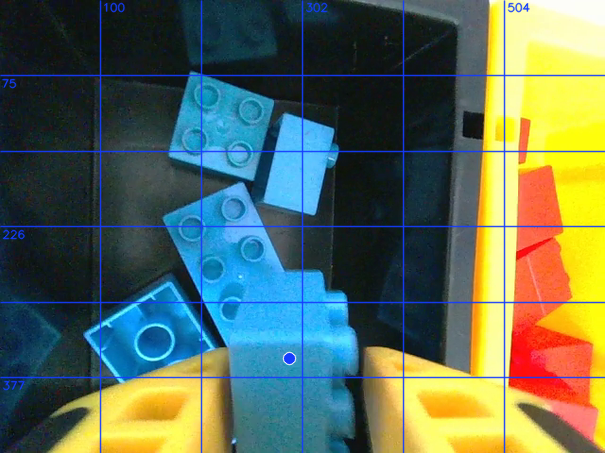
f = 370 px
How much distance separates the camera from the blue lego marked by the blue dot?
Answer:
~6.6 centimeters
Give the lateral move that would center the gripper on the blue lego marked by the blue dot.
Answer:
left by 0.2 centimeters
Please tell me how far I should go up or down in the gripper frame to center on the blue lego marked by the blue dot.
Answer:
up by 2.2 centimeters
